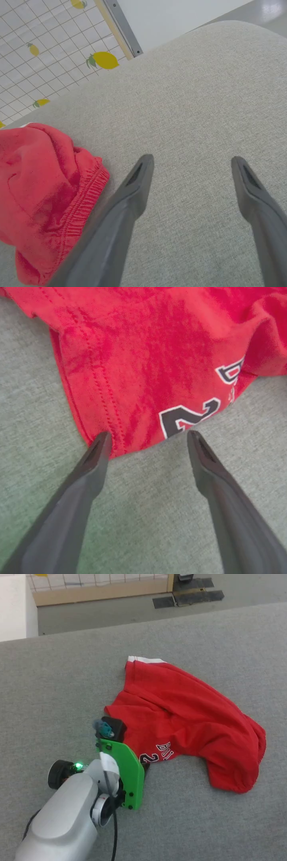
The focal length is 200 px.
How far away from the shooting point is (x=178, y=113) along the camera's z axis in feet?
0.811

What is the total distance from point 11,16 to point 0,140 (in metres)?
0.665

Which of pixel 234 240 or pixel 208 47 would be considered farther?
pixel 208 47

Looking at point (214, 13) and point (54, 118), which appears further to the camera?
point (214, 13)

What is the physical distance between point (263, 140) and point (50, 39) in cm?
85.2

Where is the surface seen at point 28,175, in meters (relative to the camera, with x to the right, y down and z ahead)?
(-0.101, 0.029, 0.201)

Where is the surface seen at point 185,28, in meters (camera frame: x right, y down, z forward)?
(0.213, -0.590, 0.976)

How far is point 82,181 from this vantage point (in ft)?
0.678

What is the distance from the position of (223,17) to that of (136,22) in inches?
18.16

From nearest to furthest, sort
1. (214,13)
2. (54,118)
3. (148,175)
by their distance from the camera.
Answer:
(148,175)
(54,118)
(214,13)

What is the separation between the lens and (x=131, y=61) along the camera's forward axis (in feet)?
1.354

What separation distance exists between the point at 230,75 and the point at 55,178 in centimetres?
24.2

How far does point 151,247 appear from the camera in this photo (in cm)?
17.2

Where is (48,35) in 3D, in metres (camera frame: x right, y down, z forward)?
(-0.339, -0.390, 0.783)

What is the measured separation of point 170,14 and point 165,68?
2.566 feet

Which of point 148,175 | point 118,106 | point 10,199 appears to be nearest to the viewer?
point 148,175

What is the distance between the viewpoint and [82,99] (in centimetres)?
37.4

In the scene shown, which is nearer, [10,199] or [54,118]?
[10,199]

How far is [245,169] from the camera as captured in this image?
0.288 ft

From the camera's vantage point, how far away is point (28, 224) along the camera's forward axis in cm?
18.5

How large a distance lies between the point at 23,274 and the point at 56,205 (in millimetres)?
64

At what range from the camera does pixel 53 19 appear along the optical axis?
75.0 cm

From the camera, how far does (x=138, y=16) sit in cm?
92.0
